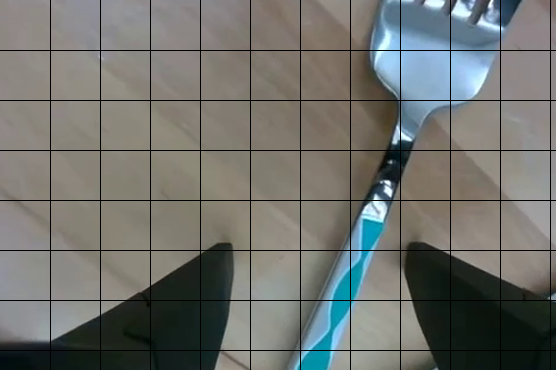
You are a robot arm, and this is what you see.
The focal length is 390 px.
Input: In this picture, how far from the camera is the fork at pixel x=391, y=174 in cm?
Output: 9.5 cm
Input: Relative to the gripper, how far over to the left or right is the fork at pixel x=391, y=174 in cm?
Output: right 1.4 cm
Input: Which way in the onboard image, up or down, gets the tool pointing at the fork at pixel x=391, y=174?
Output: up
